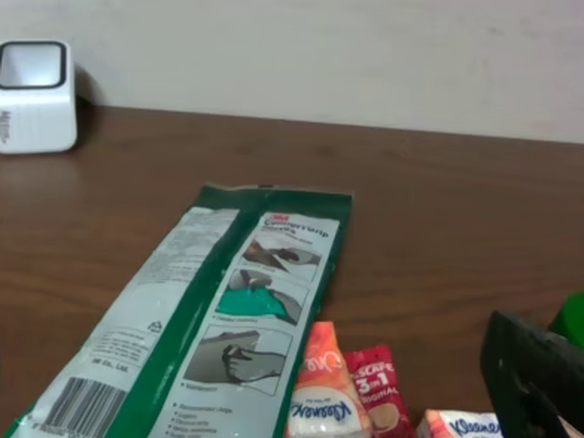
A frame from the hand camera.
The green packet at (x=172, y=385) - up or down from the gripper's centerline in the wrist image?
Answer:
down
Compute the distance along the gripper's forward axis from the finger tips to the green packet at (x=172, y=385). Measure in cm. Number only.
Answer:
11.4
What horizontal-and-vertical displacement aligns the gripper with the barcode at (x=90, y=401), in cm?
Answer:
7.2 to the left / 13.4 down
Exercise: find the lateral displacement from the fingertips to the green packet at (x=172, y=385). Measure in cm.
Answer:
3.1 to the left
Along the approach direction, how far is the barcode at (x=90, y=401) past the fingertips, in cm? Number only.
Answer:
10.6
